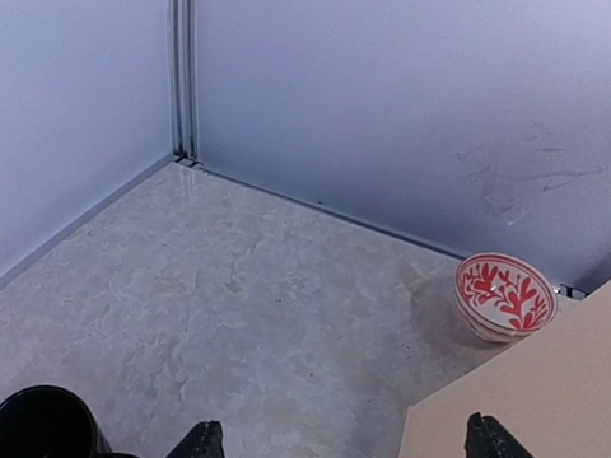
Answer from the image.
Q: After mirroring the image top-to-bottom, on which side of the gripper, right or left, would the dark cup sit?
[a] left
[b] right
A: a
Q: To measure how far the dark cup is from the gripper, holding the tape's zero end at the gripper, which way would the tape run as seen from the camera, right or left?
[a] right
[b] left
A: b
